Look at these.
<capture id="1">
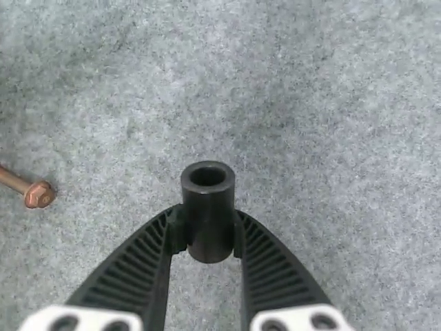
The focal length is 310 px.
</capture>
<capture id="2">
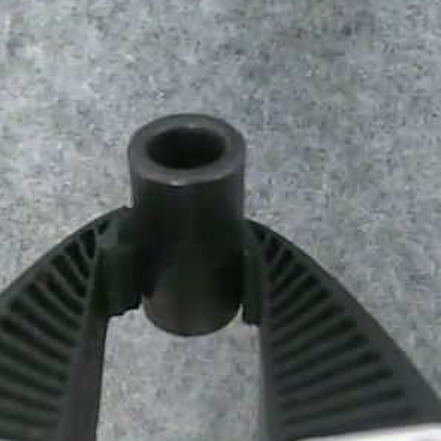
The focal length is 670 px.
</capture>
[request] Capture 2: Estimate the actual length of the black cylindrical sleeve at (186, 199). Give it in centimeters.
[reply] 4.2
